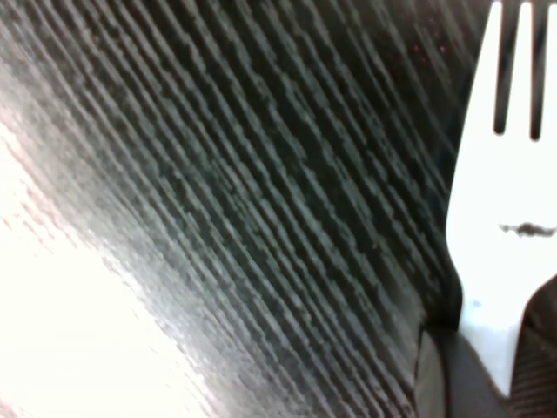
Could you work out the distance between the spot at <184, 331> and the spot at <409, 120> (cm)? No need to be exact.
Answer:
Just about 6 cm.
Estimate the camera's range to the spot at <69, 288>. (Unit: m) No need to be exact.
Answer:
The spot at <69, 288> sits about 0.10 m away.
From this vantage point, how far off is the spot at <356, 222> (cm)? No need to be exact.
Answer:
Its depth is about 9 cm.
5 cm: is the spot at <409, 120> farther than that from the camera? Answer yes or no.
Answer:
Yes.
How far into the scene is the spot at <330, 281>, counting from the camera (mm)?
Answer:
Roughly 97 mm from the viewpoint.
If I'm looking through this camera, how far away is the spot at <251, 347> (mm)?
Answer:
It's roughly 103 mm from the lens.
